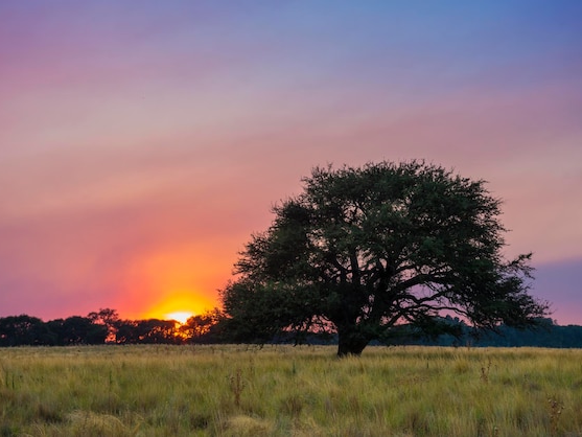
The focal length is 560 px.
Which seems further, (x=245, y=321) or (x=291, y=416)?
(x=245, y=321)

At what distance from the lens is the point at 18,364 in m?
18.0

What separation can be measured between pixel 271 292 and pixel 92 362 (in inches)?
351

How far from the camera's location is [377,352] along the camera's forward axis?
105ft

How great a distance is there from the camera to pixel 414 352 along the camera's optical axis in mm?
31391

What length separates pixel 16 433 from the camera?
896 centimetres

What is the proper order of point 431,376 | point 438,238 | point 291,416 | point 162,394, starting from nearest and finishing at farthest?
point 291,416 → point 162,394 → point 431,376 → point 438,238

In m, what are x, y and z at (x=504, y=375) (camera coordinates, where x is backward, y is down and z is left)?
(-14.83, 4.16, -5.64)

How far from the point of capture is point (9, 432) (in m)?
9.17

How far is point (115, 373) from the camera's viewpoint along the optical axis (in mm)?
15672

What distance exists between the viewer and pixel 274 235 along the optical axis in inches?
1161

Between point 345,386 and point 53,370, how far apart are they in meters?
9.29

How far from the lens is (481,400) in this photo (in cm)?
1074

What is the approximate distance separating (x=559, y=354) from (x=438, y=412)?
2069cm

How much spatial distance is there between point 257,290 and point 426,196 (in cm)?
934

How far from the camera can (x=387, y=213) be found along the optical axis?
25911 millimetres

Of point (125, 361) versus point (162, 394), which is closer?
point (162, 394)

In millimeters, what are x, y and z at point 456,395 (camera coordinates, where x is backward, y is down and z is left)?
(-11476, 3630, -3383)

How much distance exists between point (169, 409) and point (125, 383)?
412cm

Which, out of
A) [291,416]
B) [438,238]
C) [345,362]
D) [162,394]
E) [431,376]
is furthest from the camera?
[438,238]

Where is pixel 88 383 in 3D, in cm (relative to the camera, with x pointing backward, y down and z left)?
(-1377, 406, 500)

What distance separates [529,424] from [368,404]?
2985mm
